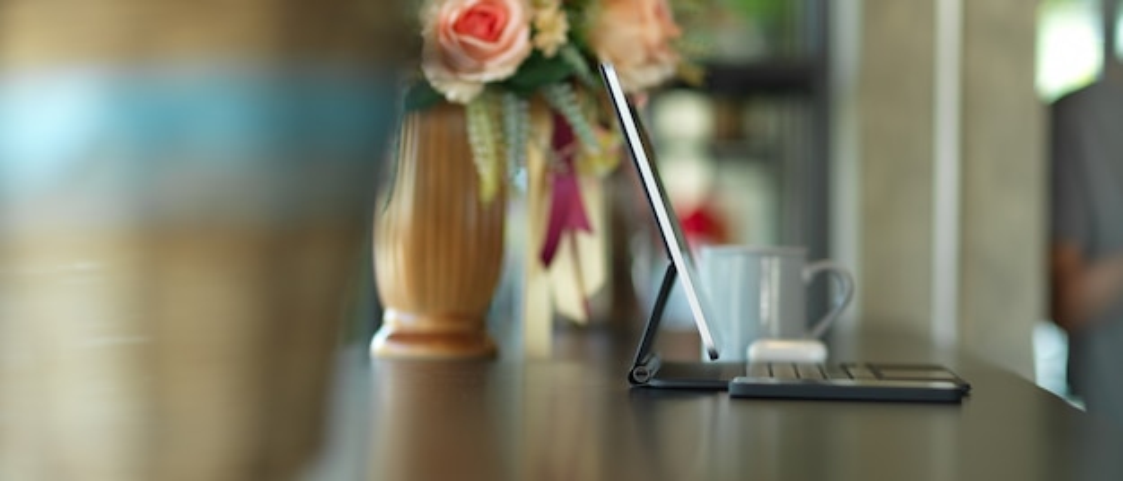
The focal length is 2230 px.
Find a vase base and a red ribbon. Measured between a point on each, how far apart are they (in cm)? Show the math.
Vase base: pixel (431, 340), depth ≈ 183.6 cm
Red ribbon: pixel (564, 194), depth ≈ 194.7 cm
Offset across the image ≈ 16.3 cm
Depth offset = 194.7 − 183.6 = 11.1 cm
Total distance = √(offset across the image² + depth offset²) = √(16.3² + 11.1²) = 19.7 cm
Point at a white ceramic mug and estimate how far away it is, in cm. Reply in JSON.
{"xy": [765, 295], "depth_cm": 192.1}
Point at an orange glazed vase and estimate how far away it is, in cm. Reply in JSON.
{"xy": [436, 244], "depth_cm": 186.2}
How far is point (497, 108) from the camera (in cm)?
183.0
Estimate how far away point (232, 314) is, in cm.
95.1
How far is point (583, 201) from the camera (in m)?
1.96
